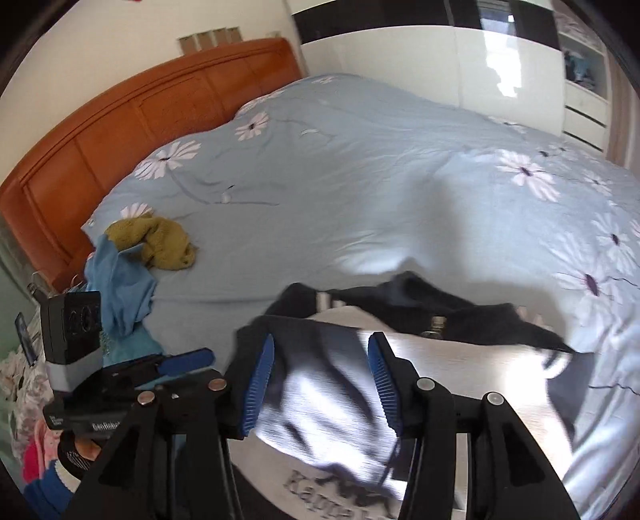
Weighing the surface at (390, 269) against the surface at (167, 245) for camera distance, the nearer is the surface at (390, 269).
The depth of the surface at (272, 191) is 58.5 cm.
Measured in 3D, the distance from the surface at (390, 269) to the surface at (167, 245) is 48.8 cm.
Of the surface at (467, 197) and the surface at (302, 71), the shallower in depth is the surface at (467, 197).
Comparing how far the surface at (156, 442) and the surface at (120, 267) are from the camera, the farther is the surface at (120, 267).
